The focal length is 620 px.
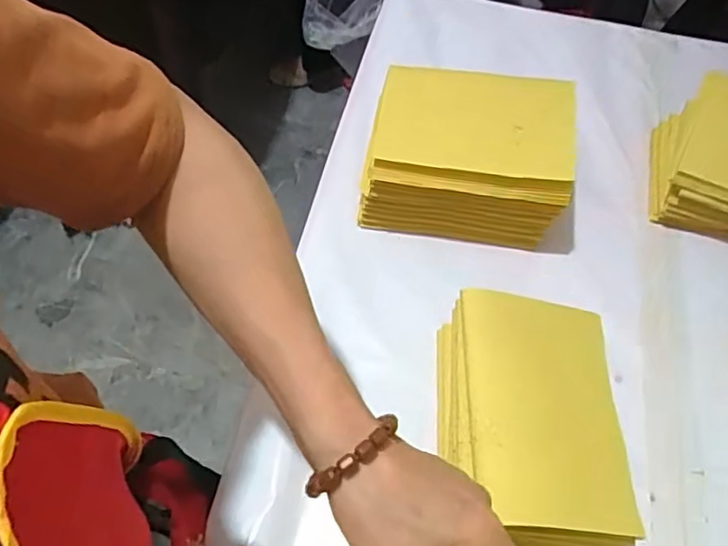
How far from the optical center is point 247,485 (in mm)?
432

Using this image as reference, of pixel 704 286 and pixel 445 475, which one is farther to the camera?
pixel 704 286

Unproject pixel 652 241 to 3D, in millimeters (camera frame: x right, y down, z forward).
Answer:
(268, -29, 566)

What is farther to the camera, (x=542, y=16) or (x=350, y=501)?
(x=542, y=16)

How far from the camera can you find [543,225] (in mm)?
525

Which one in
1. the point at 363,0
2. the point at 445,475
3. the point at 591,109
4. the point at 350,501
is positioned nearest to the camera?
the point at 350,501

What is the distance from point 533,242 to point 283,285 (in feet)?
1.03

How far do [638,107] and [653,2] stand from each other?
1071 mm

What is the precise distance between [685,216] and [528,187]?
17.4 cm

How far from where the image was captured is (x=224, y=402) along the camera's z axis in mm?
1405

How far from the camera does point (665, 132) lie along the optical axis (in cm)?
61.5

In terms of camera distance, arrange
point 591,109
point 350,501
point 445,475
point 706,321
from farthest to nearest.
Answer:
point 591,109 > point 706,321 > point 445,475 > point 350,501

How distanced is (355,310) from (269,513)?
0.18m

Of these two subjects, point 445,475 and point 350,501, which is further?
point 445,475

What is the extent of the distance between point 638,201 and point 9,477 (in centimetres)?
56.3

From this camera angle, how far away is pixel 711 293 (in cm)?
53.5

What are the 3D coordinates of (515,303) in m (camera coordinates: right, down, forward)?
(0.110, 0.022, 0.445)

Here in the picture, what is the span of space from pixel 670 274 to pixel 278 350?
0.41 meters

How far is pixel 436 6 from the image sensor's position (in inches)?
29.42

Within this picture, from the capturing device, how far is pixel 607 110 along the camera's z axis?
2.234 ft

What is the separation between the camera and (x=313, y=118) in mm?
1895

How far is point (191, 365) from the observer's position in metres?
1.44

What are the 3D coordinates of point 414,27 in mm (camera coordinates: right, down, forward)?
(61, -293, 733)
